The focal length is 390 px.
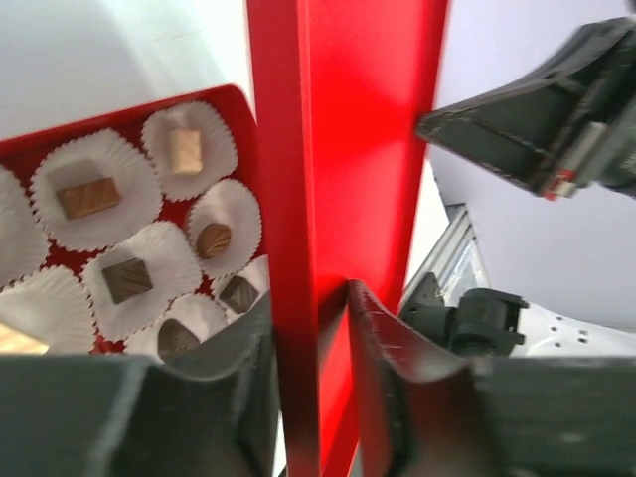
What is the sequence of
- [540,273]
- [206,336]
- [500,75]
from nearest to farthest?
[206,336] < [500,75] < [540,273]

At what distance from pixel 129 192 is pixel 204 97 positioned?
96 mm

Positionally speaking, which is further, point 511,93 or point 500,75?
point 500,75

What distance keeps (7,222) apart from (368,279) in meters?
0.213

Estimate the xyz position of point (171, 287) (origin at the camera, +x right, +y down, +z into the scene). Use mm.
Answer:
(-115, 36, 297)

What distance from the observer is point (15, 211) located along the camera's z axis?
22.7 cm

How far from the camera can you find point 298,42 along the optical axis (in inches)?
2.89

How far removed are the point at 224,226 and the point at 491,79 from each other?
1.698 feet

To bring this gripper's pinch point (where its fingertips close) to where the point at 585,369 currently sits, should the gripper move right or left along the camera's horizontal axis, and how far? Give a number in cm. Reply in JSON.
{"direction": "right", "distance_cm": 2.5}

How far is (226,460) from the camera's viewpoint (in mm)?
64

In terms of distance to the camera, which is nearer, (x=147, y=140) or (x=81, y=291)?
(x=81, y=291)

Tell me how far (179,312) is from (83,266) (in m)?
0.076

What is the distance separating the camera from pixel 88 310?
24.7 cm

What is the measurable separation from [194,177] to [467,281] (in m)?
0.576

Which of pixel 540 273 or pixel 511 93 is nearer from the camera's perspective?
pixel 511 93

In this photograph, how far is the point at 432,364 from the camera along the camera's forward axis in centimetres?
7.1

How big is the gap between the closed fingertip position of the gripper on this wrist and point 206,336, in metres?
0.197

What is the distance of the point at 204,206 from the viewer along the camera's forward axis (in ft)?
1.060

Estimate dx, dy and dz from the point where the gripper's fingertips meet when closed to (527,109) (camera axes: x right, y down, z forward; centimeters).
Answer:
(12.5, -9.7, 8.2)

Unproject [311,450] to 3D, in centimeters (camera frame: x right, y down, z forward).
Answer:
(-0.3, 6.5, 12.0)

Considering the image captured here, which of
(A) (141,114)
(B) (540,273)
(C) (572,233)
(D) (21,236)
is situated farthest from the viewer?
(B) (540,273)

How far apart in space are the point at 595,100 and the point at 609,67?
17 millimetres

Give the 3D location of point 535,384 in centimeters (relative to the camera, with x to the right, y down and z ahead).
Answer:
(1.8, 1.2, 3.3)

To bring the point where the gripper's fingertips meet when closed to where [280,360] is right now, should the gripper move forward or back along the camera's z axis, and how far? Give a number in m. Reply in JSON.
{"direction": "back", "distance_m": 0.042}

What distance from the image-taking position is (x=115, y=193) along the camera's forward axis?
0.270 m

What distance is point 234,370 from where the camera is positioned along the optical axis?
66 mm

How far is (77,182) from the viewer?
257mm
